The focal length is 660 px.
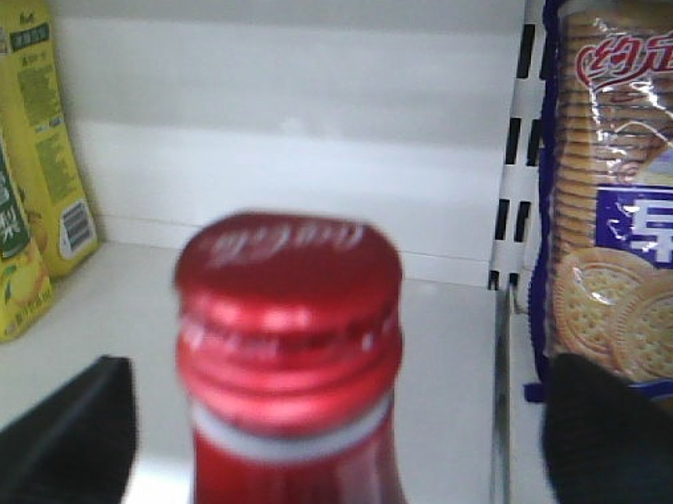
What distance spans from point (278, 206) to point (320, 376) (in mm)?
354

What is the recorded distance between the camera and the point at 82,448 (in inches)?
3.79

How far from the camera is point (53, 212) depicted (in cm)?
39.5

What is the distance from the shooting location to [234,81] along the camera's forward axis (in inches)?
15.39

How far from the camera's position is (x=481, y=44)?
34.9 centimetres

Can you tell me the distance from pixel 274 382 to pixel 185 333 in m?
0.014

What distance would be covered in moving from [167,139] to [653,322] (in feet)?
0.970

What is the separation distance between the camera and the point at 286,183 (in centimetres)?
41.5

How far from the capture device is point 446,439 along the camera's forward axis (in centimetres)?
30.5

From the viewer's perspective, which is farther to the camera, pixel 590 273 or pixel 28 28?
pixel 28 28

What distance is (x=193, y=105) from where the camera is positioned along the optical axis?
404 millimetres

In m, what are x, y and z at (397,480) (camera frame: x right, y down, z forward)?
(0.010, 0.037, 0.109)

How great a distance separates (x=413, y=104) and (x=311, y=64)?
0.206 feet

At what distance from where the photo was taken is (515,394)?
0.328m

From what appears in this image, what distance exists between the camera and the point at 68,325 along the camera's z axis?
0.381 metres

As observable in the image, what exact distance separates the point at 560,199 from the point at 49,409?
0.248 m

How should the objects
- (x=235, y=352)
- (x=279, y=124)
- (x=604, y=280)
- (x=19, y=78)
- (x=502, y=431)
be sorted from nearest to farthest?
(x=235, y=352)
(x=604, y=280)
(x=502, y=431)
(x=19, y=78)
(x=279, y=124)

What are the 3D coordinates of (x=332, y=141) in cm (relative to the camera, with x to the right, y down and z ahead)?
(-0.2, -6.7, 39.4)

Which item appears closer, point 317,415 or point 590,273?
point 317,415

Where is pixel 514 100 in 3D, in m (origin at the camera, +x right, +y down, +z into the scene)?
(0.097, -0.083, 0.358)

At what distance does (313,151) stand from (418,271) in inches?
4.02

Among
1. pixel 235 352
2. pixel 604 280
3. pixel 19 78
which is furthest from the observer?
pixel 19 78

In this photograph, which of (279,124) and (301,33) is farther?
(279,124)
